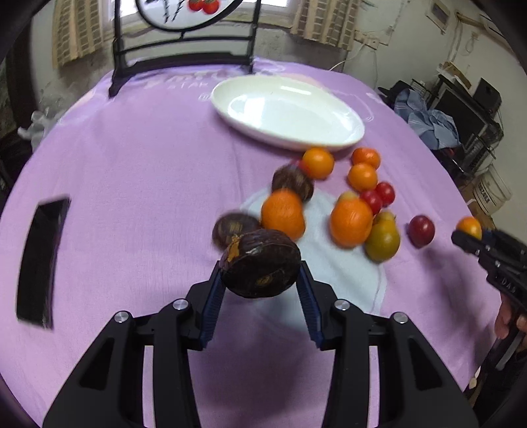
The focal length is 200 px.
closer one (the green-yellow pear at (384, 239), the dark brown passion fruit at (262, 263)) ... dark brown passion fruit
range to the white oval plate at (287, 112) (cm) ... 31.3
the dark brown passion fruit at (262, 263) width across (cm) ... 4.2
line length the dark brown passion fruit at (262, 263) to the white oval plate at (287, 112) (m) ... 0.299
